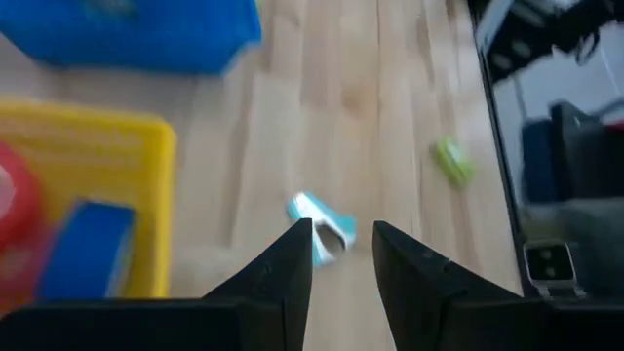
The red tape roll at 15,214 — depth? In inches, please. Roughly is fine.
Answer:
5 inches
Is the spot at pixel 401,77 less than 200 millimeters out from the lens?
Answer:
no
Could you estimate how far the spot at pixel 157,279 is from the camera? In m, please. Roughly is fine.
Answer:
0.15 meters
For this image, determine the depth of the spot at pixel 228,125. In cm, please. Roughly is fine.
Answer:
25 centimeters
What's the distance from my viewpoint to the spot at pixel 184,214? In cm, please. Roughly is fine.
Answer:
21 centimeters
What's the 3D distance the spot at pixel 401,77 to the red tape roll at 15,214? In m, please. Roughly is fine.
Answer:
0.35 meters
